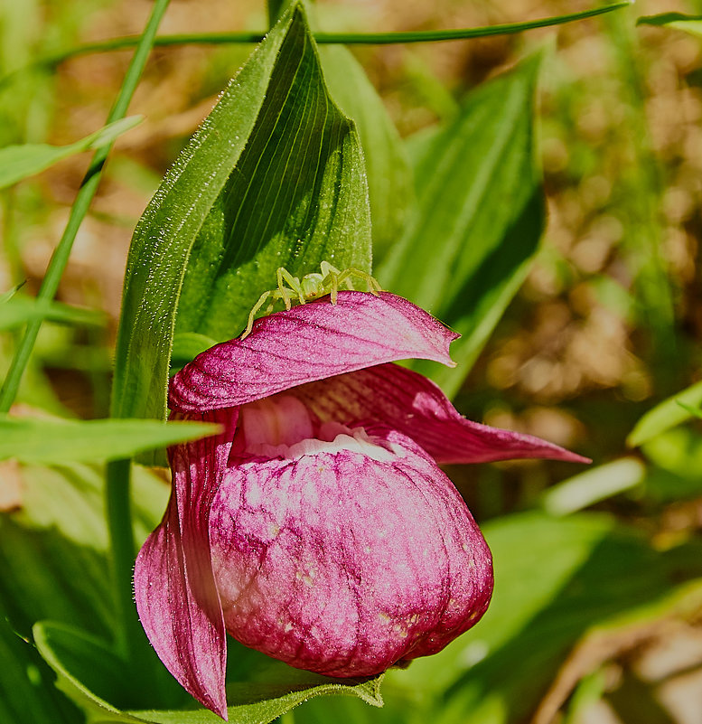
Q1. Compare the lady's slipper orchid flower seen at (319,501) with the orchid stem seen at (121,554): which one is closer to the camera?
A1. the lady's slipper orchid flower

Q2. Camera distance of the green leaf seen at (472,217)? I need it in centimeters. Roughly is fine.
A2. 24 cm

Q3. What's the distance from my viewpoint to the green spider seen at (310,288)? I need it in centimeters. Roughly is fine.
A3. 17 cm

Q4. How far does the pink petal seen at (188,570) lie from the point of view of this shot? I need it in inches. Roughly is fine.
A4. 6 in

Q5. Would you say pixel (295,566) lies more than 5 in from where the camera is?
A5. yes

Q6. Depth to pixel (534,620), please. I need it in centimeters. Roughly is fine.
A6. 24 cm

